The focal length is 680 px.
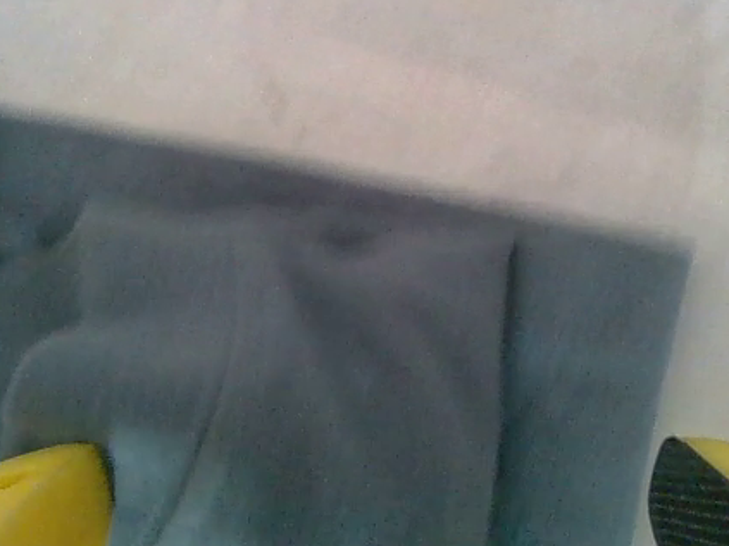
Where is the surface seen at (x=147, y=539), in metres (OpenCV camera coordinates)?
(-0.030, 0.037, 0.097)

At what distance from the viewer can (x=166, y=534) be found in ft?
0.319

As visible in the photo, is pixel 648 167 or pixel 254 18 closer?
pixel 648 167

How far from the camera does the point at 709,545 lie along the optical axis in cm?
8.1

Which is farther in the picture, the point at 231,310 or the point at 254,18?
the point at 254,18

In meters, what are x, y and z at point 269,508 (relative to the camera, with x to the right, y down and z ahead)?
(-0.014, 0.034, 0.100)

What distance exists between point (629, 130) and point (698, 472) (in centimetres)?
6.7

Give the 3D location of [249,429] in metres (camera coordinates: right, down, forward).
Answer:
(-0.017, 0.023, 0.100)

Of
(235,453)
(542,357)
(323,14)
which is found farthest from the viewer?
(323,14)

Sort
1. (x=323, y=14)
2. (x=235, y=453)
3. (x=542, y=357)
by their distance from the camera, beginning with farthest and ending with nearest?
(x=323, y=14) → (x=542, y=357) → (x=235, y=453)

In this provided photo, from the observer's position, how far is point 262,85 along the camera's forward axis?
156mm

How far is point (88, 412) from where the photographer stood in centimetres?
9.8

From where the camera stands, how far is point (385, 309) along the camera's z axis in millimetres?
117

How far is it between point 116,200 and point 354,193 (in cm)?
6.4

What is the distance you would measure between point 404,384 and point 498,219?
1.53 inches

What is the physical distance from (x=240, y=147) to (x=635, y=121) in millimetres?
87

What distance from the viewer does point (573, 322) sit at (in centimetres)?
12.1

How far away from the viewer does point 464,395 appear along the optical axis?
4.59 inches

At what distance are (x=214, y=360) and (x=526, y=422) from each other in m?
0.056

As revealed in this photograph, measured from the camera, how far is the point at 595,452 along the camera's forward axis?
119 millimetres

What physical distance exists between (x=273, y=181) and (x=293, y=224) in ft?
0.049

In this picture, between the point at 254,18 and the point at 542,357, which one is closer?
the point at 542,357

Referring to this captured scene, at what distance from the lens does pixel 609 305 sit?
0.120 m
